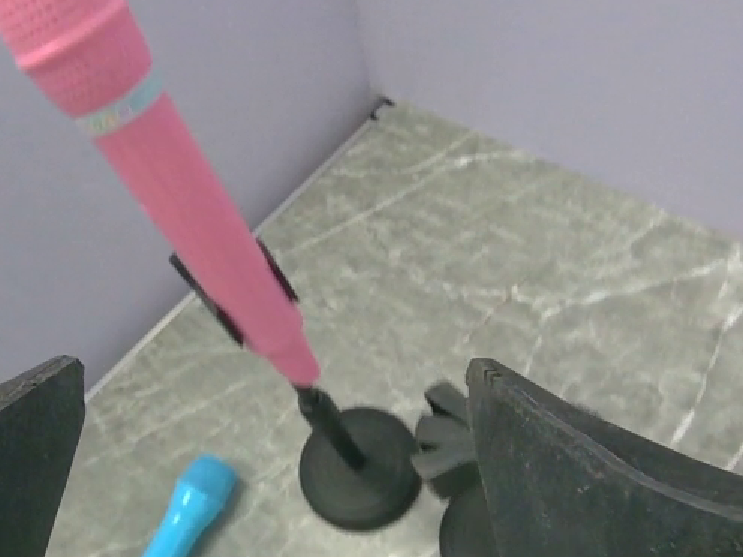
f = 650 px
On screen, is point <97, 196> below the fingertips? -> No.
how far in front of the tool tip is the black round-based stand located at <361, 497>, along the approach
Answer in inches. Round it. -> 5 in from the fingertips.
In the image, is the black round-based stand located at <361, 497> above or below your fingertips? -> In the image, the black round-based stand located at <361, 497> is below the fingertips.
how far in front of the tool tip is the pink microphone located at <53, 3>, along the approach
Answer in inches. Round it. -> 5 in from the fingertips.
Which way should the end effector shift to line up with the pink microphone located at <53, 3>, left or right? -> The pink microphone located at <53, 3>? left.
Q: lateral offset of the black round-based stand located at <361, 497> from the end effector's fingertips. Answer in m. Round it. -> For the black round-based stand located at <361, 497>: 0.06 m to the right.
